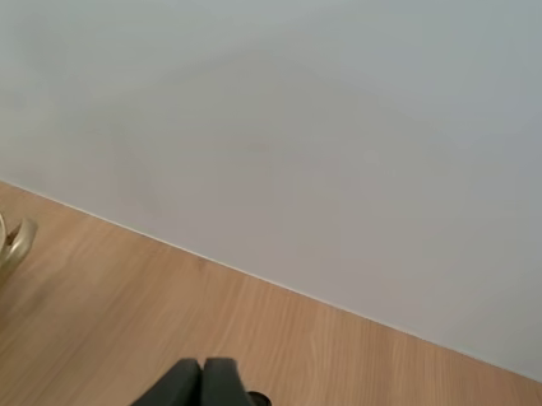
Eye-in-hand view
**Question:** What distance is the spot at column 207, row 139 from the camera at?
**Answer:** 46.1 centimetres

**Question:** Guess how far the spot at column 63, row 204 is from the lens.
**Answer:** 53.6 centimetres

**Question:** Please determine how far apart the spot at column 258, row 91 and the spot at column 234, row 287 are.
**Answer:** 19.8 centimetres

**Question:** How far away does the spot at column 452, row 4 sit from the point where this was shot?
**Answer:** 37.0 centimetres

**Question:** How far does the camera sit from the spot at column 117, row 330?
**Answer:** 41.5 centimetres

**Question:** how far apart the spot at column 207, row 139 and the spot at column 452, row 4
**Answer:** 22.7 centimetres

**Question:** Check: the spot at column 216, row 185 nearer than 20 centimetres to camera?
**Answer:** No

**Question:** How far would I have to move to get from the spot at column 117, row 330 to the spot at column 216, row 185 in a straight line?
**Answer:** 16.3 centimetres

